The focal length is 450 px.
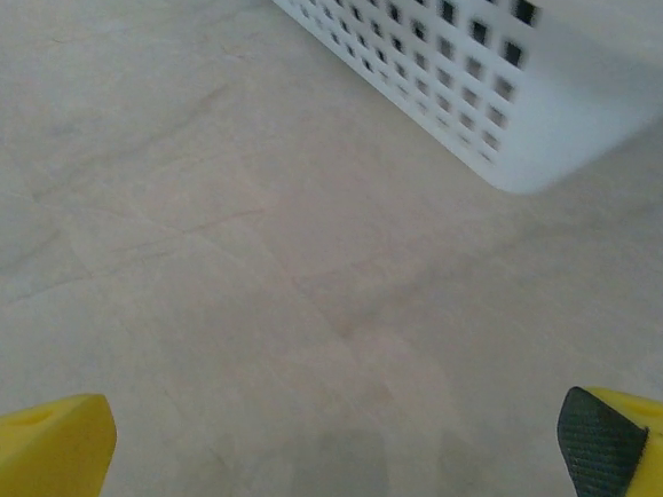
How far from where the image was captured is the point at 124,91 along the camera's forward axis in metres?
0.207

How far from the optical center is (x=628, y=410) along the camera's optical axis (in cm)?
7.8

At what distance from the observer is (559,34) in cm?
10.4

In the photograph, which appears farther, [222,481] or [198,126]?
[198,126]

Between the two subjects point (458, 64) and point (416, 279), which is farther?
point (416, 279)

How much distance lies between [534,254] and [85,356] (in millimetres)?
165

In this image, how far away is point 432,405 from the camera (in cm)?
14.5

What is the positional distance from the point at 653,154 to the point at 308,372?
17.1cm

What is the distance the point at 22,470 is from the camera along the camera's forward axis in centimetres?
6.8

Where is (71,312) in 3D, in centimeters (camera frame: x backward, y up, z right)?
(-15.9, -2.3, -9.3)

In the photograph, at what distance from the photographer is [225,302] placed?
0.161m

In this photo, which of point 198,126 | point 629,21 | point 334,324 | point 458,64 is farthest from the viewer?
point 198,126

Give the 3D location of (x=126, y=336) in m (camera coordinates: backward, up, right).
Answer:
(-0.155, -0.030, -0.071)

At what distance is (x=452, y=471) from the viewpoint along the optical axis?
13.7 centimetres

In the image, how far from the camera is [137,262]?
0.168m

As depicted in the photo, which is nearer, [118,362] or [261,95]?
[118,362]

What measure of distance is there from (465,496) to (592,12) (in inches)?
5.09

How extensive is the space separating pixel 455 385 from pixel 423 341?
17 millimetres

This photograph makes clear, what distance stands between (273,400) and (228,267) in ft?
0.167

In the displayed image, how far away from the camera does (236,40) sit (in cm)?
22.1

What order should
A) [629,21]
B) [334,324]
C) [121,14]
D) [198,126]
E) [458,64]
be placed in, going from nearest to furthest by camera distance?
[629,21] → [458,64] → [334,324] → [198,126] → [121,14]

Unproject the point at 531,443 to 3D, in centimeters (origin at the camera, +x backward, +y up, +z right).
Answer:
(-14.0, -6.1, 6.3)

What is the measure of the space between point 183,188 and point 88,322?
0.062 m
